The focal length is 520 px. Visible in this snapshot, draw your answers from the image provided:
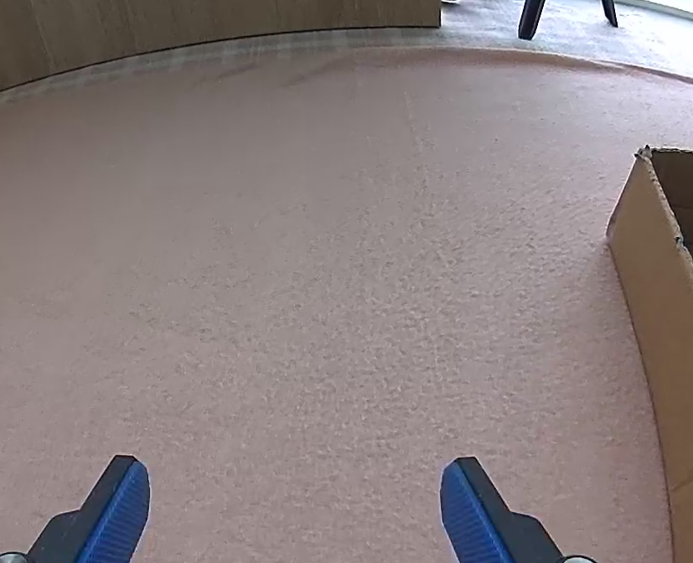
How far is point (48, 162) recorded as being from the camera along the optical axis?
33.8 cm

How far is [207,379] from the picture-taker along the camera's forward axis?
0.227m

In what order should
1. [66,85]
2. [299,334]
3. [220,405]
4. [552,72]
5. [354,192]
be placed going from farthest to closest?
[66,85], [552,72], [354,192], [299,334], [220,405]

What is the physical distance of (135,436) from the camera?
21.0 centimetres

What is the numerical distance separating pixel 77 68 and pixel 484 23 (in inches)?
15.61

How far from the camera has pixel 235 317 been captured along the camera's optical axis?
0.247 meters

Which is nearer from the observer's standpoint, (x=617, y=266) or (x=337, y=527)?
(x=337, y=527)

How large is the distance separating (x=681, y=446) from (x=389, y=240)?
177 mm

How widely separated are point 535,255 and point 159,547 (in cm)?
23.0

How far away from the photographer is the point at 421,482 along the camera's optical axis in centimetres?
19.6

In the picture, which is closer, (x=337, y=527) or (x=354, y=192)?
(x=337, y=527)

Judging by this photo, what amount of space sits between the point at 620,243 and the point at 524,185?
0.072 meters

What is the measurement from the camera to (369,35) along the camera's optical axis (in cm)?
42.6

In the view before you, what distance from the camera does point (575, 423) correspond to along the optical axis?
0.207 m

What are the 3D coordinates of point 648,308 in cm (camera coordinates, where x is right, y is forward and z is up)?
(14.5, 21.8, -1.0)

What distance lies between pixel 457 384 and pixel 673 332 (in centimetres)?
10.1

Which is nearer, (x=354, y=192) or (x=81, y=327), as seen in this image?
(x=81, y=327)

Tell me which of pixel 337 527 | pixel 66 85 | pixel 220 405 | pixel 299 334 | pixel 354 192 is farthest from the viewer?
pixel 66 85

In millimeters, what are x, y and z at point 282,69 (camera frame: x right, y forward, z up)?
(-47, 386, 170)

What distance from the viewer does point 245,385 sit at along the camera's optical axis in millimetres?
225

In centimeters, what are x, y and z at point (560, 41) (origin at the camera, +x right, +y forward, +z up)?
(20.5, 42.2, 22.8)

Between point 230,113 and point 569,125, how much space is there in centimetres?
24.2

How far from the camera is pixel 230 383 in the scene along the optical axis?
22.5 centimetres
